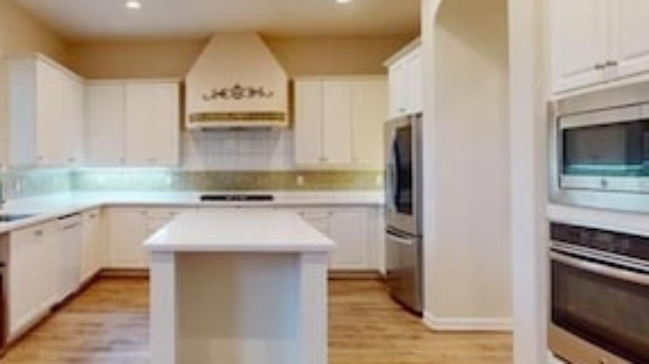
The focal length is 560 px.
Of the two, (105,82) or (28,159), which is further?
(105,82)

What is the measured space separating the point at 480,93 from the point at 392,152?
1128 millimetres

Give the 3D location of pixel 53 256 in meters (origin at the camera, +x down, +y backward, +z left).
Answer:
(0.63, -4.36, 2.30)

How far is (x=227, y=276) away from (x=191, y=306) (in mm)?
266

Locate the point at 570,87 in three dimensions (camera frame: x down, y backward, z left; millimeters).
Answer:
(-440, -2841, -1070)

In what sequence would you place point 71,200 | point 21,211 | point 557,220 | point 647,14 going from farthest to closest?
point 71,200 → point 21,211 → point 557,220 → point 647,14

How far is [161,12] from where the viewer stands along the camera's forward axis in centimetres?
549

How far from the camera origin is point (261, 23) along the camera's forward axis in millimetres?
6177

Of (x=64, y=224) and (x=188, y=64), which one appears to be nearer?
(x=64, y=224)

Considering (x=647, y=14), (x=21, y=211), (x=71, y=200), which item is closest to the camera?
(x=647, y=14)

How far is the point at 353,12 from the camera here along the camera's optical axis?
5.96 metres

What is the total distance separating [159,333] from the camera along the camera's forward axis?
2709 millimetres

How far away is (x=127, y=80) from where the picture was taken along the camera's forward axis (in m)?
6.45

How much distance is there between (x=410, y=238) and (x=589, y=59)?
8.45ft

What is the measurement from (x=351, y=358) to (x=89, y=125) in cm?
433

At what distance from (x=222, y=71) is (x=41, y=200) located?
2.47 metres

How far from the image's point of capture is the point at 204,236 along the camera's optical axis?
2.85 m

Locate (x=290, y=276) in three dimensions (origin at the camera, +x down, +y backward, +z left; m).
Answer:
(0.50, -3.03, 0.21)

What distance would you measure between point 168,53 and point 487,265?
4.36 meters

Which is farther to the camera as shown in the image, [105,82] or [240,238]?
[105,82]

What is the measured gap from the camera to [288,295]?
121 inches

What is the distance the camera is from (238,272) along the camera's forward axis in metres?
3.06

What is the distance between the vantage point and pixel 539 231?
3105 mm
